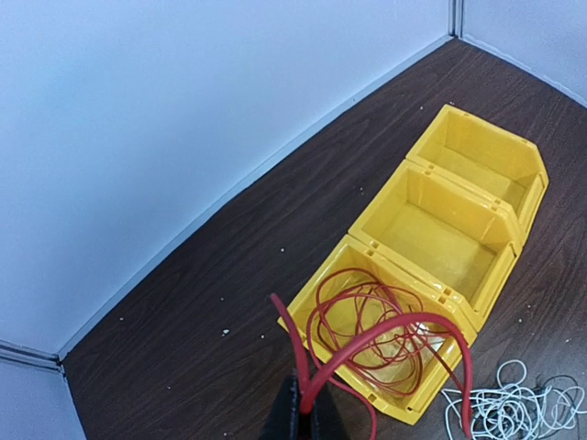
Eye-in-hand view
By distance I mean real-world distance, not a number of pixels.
| Distance (pixel [503, 125], pixel [263, 190]) | 0.423 m |
| Distance (pixel [514, 307], pixel [165, 104]) | 0.513 m |
| Distance (pixel [521, 143], pixel [534, 385]) | 0.299 m |
| deeper object, pixel [534, 385] vs pixel [165, 104] | pixel [165, 104] |
| proximity winner pixel [263, 190] vs pixel [514, 307] | pixel [514, 307] |
| pixel [111, 349] observed depth | 0.435 m |
